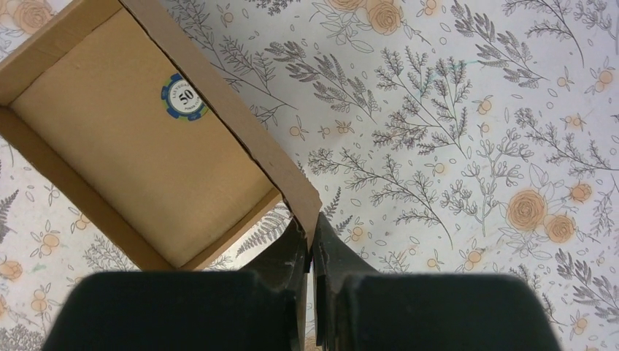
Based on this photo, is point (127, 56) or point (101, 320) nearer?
point (101, 320)

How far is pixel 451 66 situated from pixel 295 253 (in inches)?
9.97

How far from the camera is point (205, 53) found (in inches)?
10.29

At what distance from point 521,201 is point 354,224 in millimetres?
161

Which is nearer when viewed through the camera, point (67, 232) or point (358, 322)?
point (358, 322)

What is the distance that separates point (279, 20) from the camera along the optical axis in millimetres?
262

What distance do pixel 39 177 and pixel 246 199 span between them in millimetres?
176

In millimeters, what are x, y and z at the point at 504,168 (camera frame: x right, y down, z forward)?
(178, -10, 291)

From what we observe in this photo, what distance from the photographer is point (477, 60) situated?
0.28 m

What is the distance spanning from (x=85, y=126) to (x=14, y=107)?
53 mm

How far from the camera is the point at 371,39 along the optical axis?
0.27 metres

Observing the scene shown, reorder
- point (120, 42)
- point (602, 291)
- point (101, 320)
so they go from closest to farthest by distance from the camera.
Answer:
point (101, 320) < point (120, 42) < point (602, 291)

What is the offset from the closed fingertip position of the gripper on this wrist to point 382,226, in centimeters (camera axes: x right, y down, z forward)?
(6.5, 2.5, 14.1)

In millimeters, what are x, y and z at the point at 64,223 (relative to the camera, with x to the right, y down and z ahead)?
(-215, 38, 271)

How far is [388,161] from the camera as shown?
11.14 inches

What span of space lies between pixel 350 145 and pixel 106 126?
0.664ft

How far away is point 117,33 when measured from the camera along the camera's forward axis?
24.8 centimetres

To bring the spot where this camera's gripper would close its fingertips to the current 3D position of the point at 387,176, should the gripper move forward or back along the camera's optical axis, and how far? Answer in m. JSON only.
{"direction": "forward", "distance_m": 0.135}

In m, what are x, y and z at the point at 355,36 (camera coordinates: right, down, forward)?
(0.037, -0.121, 0.267)

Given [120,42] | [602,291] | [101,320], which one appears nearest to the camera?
[101,320]

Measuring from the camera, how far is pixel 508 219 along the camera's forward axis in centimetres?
29.8

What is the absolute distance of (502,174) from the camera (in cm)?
29.1

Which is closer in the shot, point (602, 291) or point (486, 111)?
point (486, 111)

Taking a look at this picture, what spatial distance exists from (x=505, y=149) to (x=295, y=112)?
19.6cm

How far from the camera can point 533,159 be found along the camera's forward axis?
0.29 metres

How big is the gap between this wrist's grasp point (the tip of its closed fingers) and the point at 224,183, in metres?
0.14

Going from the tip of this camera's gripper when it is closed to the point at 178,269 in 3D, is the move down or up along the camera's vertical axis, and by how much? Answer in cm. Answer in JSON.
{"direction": "down", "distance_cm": 6.0}
